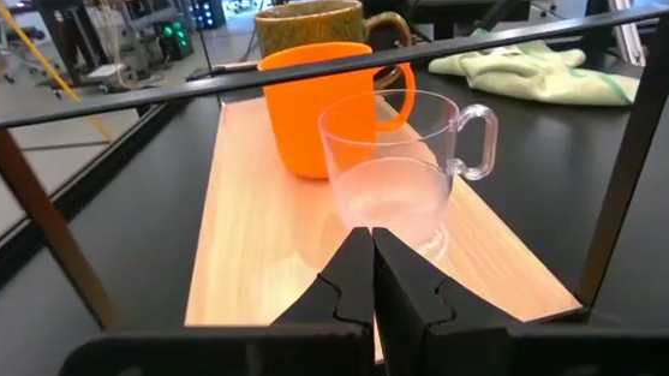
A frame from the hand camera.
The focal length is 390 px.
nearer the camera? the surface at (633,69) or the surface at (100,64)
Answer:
the surface at (633,69)
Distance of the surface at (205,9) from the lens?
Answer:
4724 mm
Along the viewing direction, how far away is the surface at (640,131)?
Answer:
141 mm
